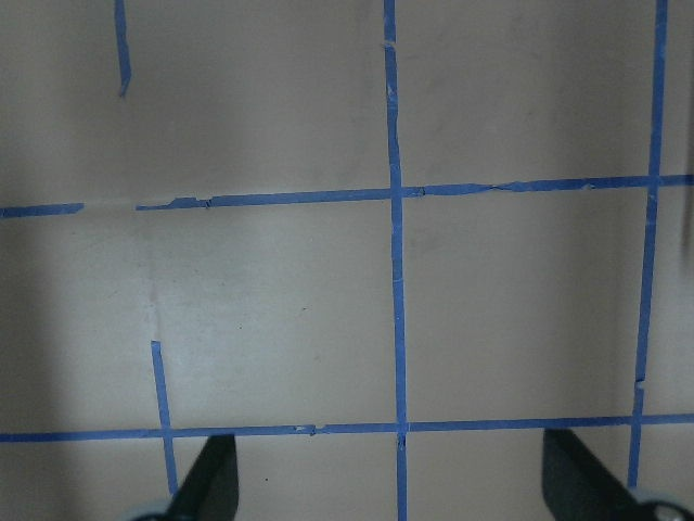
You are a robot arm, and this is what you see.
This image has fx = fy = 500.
Say the depth of point [86, 316]. Measure in centimetres.
Point [86, 316] has a depth from the camera of 49.4 cm.
What's the camera's distance to point [365, 450] in centimetres?
The depth of point [365, 450] is 50.6 cm.
Does point [437, 18] sit beyond the 30 cm mark from the camera?
yep
